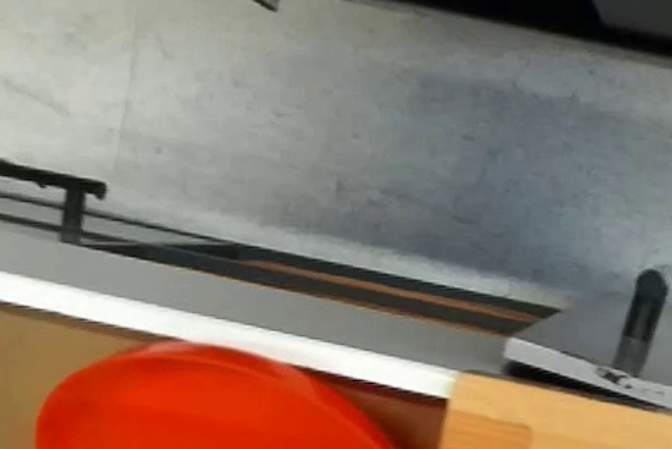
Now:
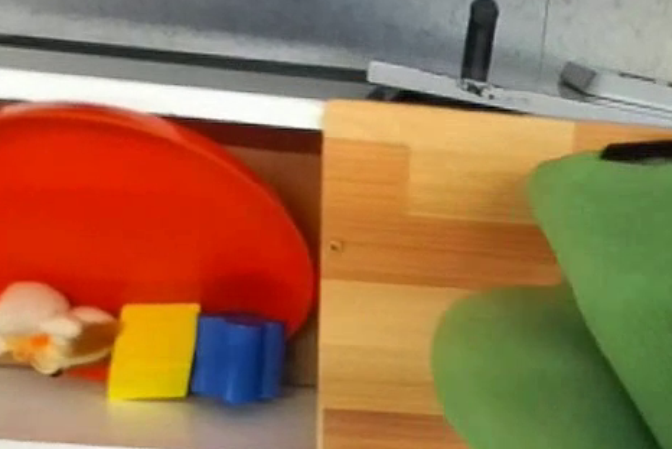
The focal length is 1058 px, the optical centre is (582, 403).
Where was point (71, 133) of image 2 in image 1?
[211, 375]
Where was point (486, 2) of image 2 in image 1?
[653, 277]
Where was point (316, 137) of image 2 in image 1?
[443, 406]
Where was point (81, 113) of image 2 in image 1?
[221, 359]
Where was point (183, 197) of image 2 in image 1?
[310, 442]
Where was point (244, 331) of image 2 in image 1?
out of view
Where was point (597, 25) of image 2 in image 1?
out of view
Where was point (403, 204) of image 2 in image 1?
out of view
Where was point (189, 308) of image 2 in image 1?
out of view
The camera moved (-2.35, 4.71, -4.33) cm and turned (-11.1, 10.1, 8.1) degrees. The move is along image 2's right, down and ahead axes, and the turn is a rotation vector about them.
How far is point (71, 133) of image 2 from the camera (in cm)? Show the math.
Match in image 1: (211, 375)
Lens distortion: small
Without the rotation = (211, 375) rotated by (11.1, -10.1, -8.1) degrees = (-41, 228)
Disparity in x = -41 - 71 = -112 px
Pixels from centre = -41 - 582 = -623 px
Depth = (focal length × move right - pixels from centre × move ahead) / disparity = (1058 × (-2.35) - (-623) × (-4.33)) / (-112) = (-2486.3 - 2697.59) / (-112) = -5183.89 / (-112) = 46.3 cm
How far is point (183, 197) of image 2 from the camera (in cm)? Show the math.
Match in image 1: (310, 442)
Lens distortion: small
Without the rotation = (310, 442) rotated by (11.1, -10.1, -8.1) degrees = (90, 287)
Disparity in x = 90 - 183 = -93 px
Pixels from centre = 90 - 582 = -492 px
Depth = (focal length × move right - pixels from centre × move ahead) / disparity = (1058 × (-2.35) - (-492) × (-4.33)) / (-93) = (-2486.3 - 2130.36) / (-93) = -4616.66 / (-93) = 49.6 cm
